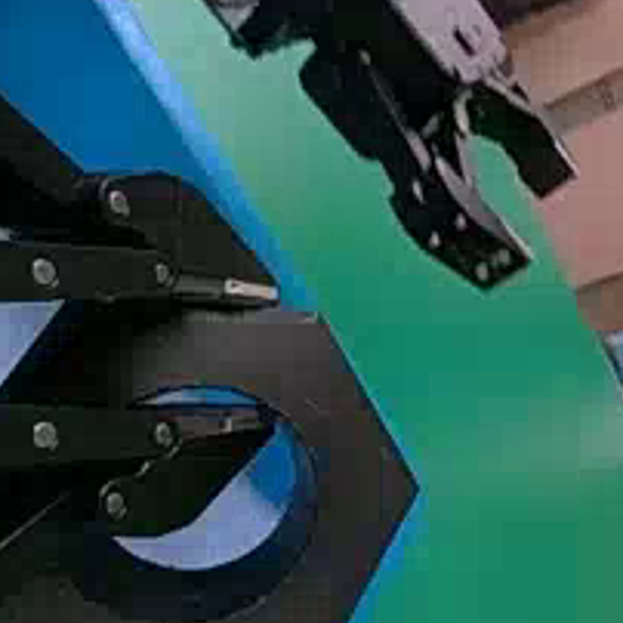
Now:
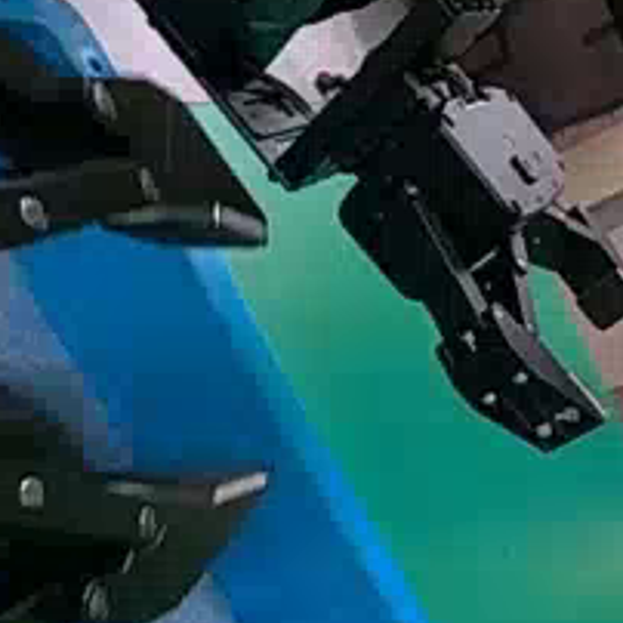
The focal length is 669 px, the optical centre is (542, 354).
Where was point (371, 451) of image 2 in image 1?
[341, 322]
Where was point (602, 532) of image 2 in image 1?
[561, 408]
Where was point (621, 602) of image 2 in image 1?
[578, 470]
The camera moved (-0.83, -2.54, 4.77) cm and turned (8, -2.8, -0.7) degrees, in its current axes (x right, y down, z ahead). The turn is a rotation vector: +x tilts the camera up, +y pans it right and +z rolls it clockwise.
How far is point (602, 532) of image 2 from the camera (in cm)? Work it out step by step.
Same point in image 1: (561, 408)
Lens distortion: small
With the camera's turn undone = (561, 408) rotated by (-8, 2.8, 0.7) degrees = (593, 504)
Disparity in y = 504 - 532 = -28 px
Pixels from centre = 504 - 354 = 150 px
Depth = (focal length * move down - pixels from centre * move ahead) / disparity = (669 * (-2.54) - 150 * 4.77) / (-28) = (-1699.26 - 715.5) / (-28) = -2414.76 / (-28) = 86.2 cm
